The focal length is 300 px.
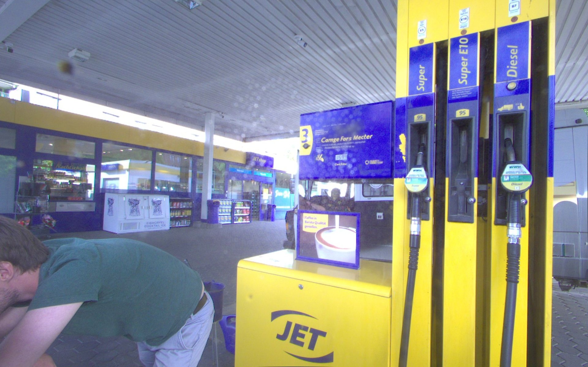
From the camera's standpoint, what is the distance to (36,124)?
8.32 meters

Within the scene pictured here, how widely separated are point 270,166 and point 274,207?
2265 millimetres

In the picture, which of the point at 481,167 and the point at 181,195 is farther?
the point at 181,195

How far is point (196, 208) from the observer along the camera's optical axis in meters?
13.0

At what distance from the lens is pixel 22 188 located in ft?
24.6

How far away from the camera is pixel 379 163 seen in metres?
1.45

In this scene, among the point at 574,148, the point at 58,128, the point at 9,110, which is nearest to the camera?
the point at 574,148

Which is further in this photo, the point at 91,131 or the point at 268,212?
the point at 268,212

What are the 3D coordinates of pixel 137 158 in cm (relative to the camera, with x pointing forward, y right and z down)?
(1466, -766, -144)

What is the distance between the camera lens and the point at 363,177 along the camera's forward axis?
4.94 feet

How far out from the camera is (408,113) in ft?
3.76

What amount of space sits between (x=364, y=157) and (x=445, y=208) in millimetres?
440

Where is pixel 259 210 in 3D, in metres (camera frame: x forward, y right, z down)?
(16.61, -1.93, 1.12)

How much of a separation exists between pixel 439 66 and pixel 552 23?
0.36 m

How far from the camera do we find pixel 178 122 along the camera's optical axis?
13896 mm

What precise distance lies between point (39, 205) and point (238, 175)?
8115mm

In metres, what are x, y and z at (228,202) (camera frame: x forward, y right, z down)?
(13.87, -3.06, 0.61)

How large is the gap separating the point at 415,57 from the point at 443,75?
0.13 m

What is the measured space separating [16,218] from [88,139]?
2.93 metres

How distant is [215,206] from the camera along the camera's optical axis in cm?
1213

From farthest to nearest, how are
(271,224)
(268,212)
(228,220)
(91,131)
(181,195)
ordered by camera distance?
(268,212), (271,224), (228,220), (181,195), (91,131)

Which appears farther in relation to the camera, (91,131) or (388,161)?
(91,131)

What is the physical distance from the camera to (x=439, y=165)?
1304 mm
